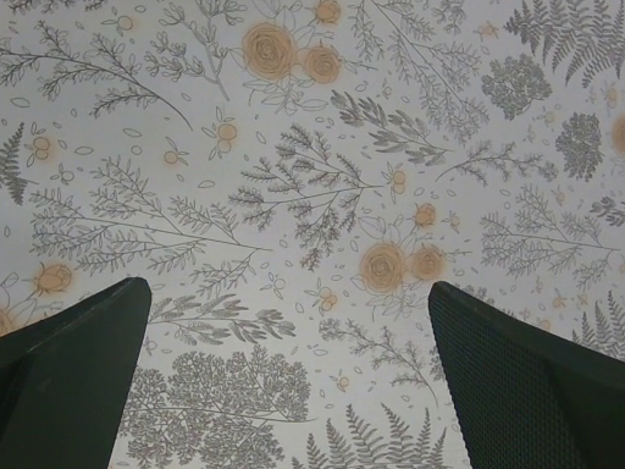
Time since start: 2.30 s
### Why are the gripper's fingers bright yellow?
They aren't yellow; they're dark, almost black.

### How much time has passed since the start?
2.30 s

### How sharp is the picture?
Slightly soft and grainy

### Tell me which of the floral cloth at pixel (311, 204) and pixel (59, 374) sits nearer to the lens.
pixel (59, 374)

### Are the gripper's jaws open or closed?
The gripper is open, with a wide gap between its jaws.

